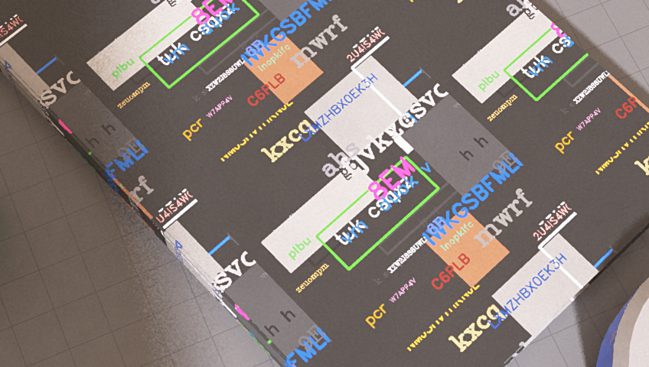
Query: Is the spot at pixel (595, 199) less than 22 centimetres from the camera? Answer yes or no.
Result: no
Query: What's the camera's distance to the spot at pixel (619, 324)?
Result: From the viewpoint of this photo, the spot at pixel (619, 324) is 42.0 centimetres away.
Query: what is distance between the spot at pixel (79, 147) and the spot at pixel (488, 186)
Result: The actual distance between the spot at pixel (79, 147) and the spot at pixel (488, 186) is close to 13.9 centimetres.
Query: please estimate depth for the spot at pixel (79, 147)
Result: The distance from the camera to the spot at pixel (79, 147) is 46.1 centimetres.
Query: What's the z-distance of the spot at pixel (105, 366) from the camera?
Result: Relative to the camera, the spot at pixel (105, 366) sits at a depth of 44.3 centimetres.
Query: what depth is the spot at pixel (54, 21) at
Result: Looking through the camera, the spot at pixel (54, 21) is about 47.1 centimetres away.
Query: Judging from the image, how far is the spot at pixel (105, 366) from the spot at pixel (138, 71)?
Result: The distance of the spot at pixel (105, 366) from the spot at pixel (138, 71) is about 10.1 centimetres.
